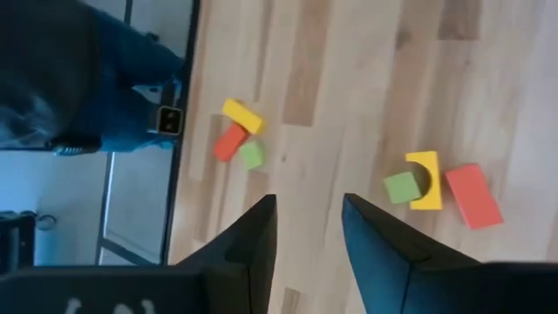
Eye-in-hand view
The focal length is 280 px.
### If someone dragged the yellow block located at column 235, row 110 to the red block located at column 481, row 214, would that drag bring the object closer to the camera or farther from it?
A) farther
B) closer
B

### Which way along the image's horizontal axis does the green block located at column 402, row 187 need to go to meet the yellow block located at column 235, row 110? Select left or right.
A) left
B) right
A

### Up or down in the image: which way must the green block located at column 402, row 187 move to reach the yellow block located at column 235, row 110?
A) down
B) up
B

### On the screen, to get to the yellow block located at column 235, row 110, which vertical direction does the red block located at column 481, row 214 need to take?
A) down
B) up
B

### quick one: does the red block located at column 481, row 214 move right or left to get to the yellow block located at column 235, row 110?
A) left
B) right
A

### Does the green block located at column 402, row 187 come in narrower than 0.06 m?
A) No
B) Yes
B

